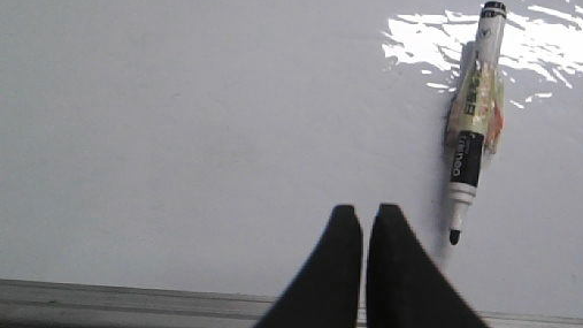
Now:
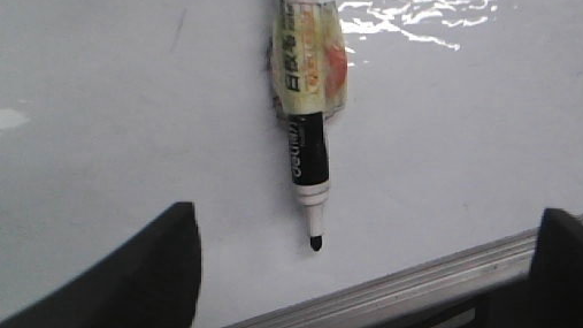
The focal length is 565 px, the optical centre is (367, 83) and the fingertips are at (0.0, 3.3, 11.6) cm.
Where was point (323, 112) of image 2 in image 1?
[484, 138]
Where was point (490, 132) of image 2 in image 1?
out of view
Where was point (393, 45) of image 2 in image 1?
[537, 130]
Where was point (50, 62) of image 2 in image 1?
[314, 72]
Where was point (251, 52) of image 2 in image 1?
[438, 103]
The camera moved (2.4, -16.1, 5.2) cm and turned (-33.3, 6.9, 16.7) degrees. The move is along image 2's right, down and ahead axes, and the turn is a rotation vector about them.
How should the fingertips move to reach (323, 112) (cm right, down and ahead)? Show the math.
Match in image 1: (484, 138)
Lens distortion: small
Corrected for the turn = (484, 138) rotated by (33.3, -6.9, -16.7) degrees = (384, -240)
Parallax in y = -240 - 112 = -352 px
Pixels from centre = -240 - 83 = -323 px
Depth = (focal length × move down - pixels from centre × move ahead) / parallax = (565 × (-16.1) - (-323) × 5.2) / (-352) = (-9096.5 - (-1679.6)) / (-352) = -7416.9 / (-352) = 21.1 cm
Right of the camera = (x - centre x) × depth / focal length = (323 - 367) × 21.1 / 565 = -1.6 cm
Down from the camera = (y - centre y) × depth / focal length = (112 - 83) × 21.1 / 565 = 1.1 cm
From the fingertips = (right, down, depth) - fingertips = (-1.6, 1.1, 21.1) - (0.0, 3.3, 11.6) = (-1.6, -2.2, 9.5) cm
Between the fingers? no
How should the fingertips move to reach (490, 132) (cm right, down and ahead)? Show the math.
Match in image 1: out of view, so can't triangulate
Depth ≈ 24.6 cm
Right of the camera = (x - centre x) × depth / focal length = (490 - 367) × 24.6 / 565 = 5.4 cm
Down from the camera = (y - centre y) × depth / focal length = (132 - 83) × 24.6 / 565 = 2.1 cm
From the fingertips = (right, down, depth) - fingertips = (5.4, 2.1, 24.6) - (0.0, 3.3, 11.6) = (5.4, -1.2, 13.0) cm
Between the fingers? no
